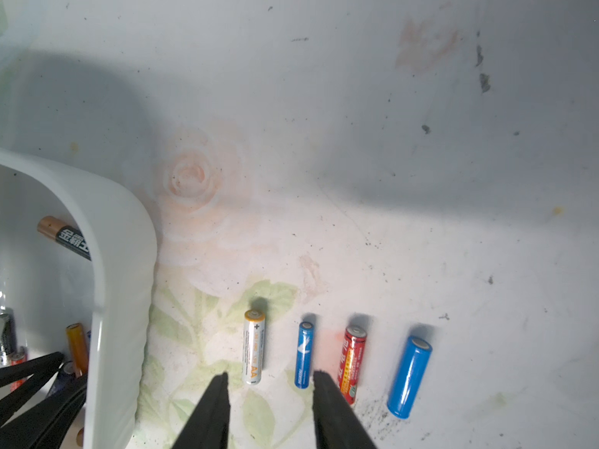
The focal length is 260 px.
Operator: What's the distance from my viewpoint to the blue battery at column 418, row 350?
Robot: 159 mm.
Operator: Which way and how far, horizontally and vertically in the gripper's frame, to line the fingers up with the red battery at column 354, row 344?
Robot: Right: 57 mm; down: 44 mm.
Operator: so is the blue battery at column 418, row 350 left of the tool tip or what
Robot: No.
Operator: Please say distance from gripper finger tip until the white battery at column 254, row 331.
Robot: 80 mm.
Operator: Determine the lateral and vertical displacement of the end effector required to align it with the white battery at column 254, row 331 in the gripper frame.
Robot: Left: 7 mm; down: 44 mm.
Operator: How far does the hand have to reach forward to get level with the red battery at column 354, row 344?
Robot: 56 mm.
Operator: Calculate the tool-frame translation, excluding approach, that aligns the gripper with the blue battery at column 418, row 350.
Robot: Right: 95 mm; down: 42 mm.
